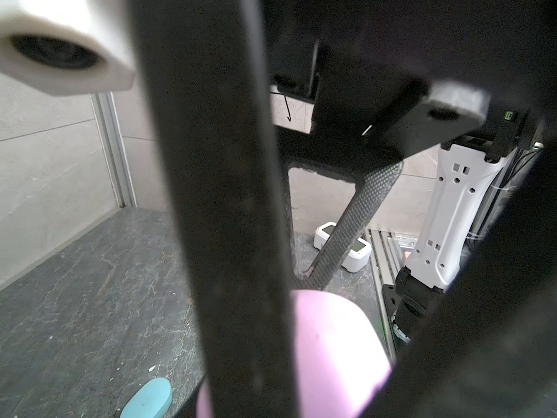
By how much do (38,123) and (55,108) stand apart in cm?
4.9

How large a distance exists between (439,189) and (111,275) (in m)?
0.617

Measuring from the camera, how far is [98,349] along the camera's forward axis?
418mm

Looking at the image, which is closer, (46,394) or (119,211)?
(46,394)

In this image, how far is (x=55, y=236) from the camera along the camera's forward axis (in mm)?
629

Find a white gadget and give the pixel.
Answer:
(357,259)

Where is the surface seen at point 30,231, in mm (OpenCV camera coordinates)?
(-518, 44, 578)

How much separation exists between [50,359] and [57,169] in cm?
39.5

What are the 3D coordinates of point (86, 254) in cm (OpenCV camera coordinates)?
(-41.9, 9.2, 59.5)

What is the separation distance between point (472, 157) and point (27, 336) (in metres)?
0.676

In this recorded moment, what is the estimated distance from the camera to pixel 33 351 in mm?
414

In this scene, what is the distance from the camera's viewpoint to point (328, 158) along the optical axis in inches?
4.30

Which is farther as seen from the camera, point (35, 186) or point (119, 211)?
point (119, 211)

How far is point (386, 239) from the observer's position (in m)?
0.688

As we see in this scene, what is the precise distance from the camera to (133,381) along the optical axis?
37.9cm

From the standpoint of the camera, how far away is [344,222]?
0.110 meters

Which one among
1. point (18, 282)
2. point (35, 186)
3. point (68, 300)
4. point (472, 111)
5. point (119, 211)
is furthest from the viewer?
point (119, 211)

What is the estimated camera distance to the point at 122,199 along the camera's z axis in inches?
31.38
